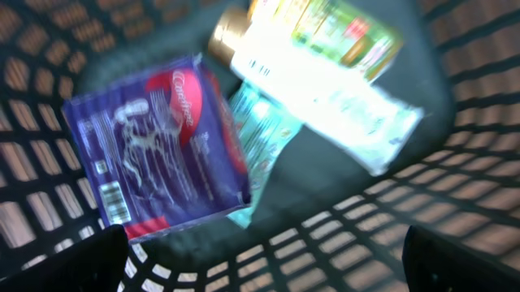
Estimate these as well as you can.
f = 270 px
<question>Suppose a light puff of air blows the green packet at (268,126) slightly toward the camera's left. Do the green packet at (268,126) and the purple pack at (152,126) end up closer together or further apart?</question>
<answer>closer together</answer>
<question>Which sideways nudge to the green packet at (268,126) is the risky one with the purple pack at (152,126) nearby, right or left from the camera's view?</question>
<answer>left</answer>
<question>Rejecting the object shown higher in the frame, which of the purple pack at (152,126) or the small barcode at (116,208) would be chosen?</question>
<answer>the small barcode</answer>
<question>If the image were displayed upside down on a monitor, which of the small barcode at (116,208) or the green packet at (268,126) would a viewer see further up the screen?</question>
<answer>the small barcode</answer>
